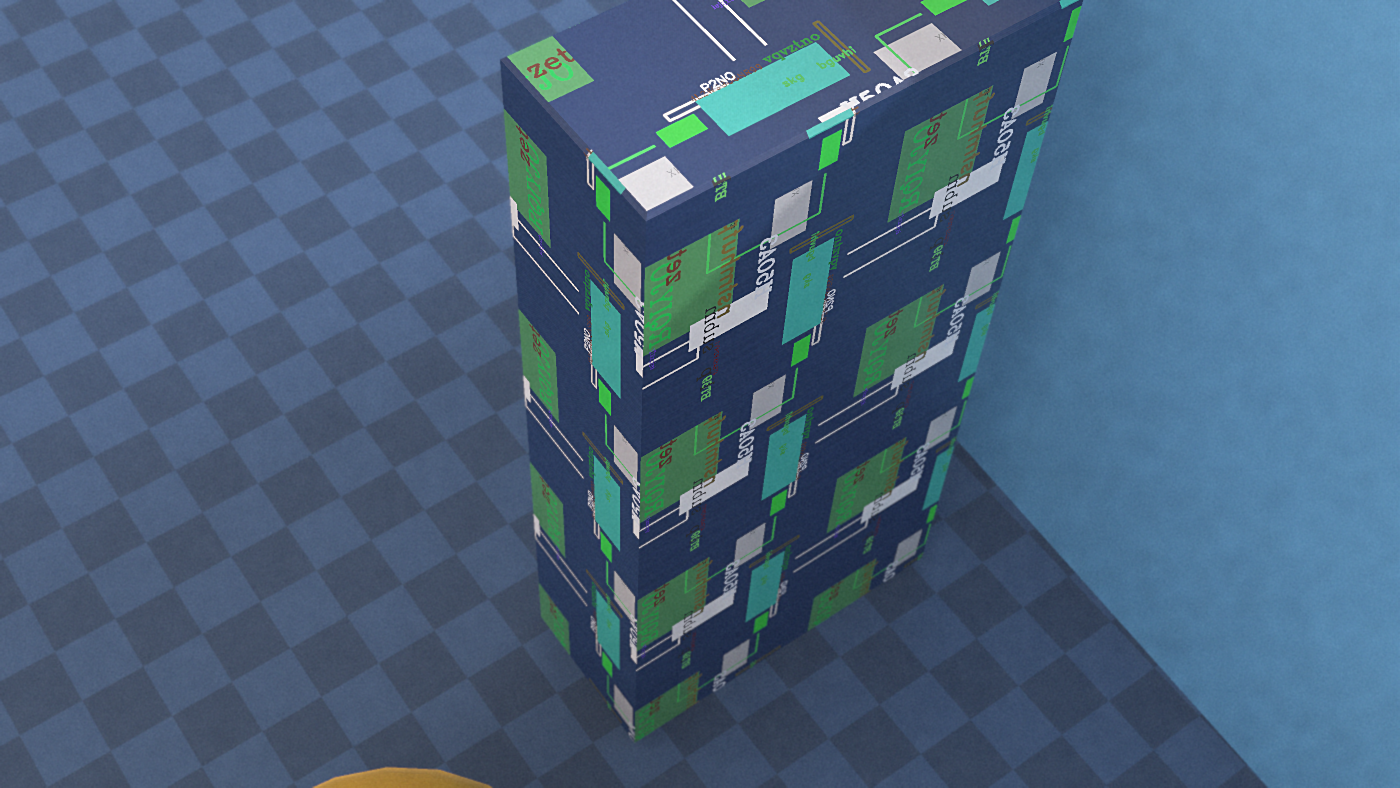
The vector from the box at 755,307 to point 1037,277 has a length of 116mm.
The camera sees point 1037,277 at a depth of 378mm.
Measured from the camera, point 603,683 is 389mm away.
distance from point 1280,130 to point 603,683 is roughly 188mm
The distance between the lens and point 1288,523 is 341mm.
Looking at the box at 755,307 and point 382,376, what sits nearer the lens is the box at 755,307.
